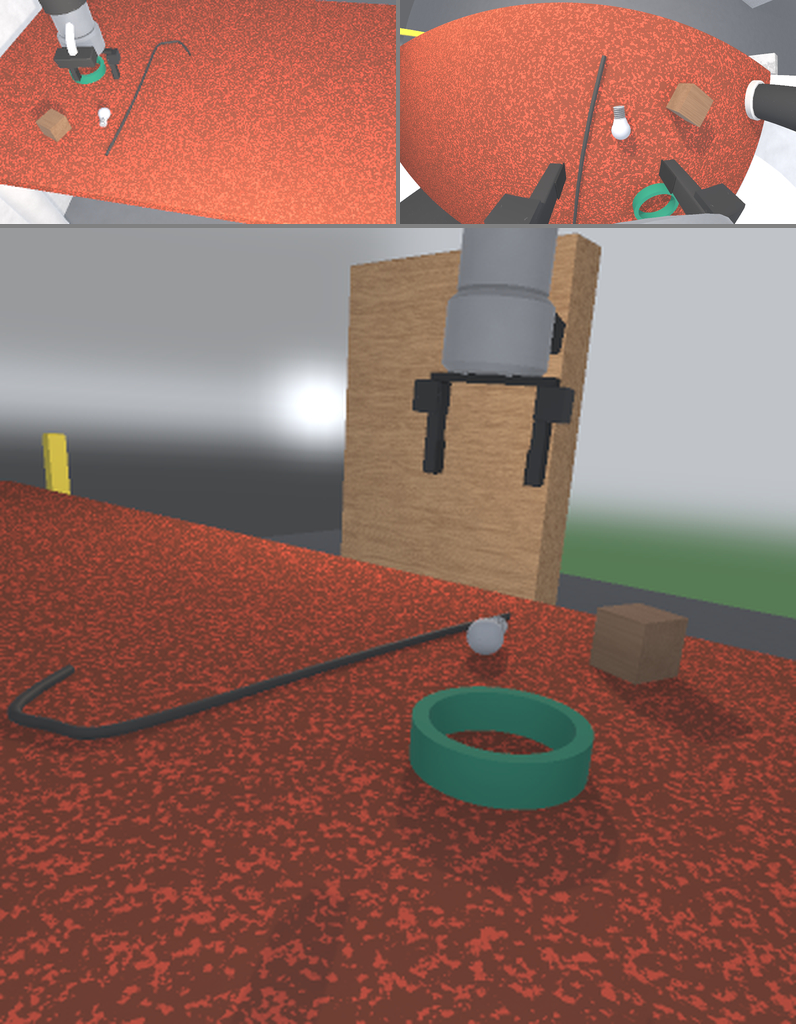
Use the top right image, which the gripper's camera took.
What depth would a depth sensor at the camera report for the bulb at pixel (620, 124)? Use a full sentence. The distance from the camera to the bulb at pixel (620, 124) is 21.0 centimetres.
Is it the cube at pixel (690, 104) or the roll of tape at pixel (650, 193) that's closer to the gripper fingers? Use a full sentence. Weighing the cube at pixel (690, 104) against the roll of tape at pixel (650, 193), the one closer to the hand is the cube.
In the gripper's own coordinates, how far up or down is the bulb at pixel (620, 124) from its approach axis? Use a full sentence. Relative to where the jaws point in the wrist view, the bulb at pixel (620, 124) is 0.8 centimetres up.
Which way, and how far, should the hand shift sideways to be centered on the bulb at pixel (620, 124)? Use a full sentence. The left/right displacement of the bulb at pixel (620, 124) relative to the tool tip is 1.9 centimetres right.
